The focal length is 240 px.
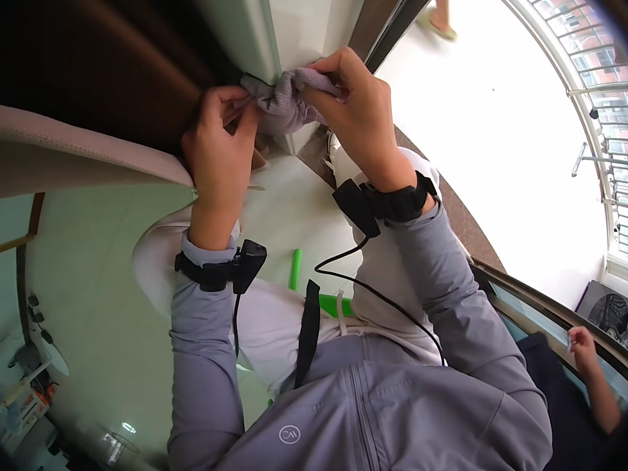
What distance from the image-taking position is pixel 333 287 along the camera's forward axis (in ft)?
2.557

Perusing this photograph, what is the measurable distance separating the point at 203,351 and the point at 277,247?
510 mm

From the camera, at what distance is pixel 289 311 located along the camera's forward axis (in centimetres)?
38.7

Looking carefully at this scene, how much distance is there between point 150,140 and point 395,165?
0.738ft

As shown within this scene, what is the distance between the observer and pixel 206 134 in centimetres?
16.9

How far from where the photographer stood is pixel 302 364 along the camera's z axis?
13.68 inches

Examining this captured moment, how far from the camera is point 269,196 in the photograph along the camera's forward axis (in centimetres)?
70.4

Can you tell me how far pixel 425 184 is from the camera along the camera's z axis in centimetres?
21.7

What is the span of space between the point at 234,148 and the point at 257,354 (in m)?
0.301

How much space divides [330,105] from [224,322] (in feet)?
0.885

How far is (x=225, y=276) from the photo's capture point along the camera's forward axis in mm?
257

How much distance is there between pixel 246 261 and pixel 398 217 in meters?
0.179

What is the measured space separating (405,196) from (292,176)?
523mm

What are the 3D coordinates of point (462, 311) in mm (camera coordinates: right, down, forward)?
(170, 85, 227)

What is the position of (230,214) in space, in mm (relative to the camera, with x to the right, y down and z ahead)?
(-81, -21, 227)

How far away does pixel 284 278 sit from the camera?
0.762 metres

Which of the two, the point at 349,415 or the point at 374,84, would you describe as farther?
the point at 349,415

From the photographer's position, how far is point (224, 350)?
10.91 inches

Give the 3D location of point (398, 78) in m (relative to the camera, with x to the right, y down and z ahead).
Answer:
(0.302, -0.551, 0.681)
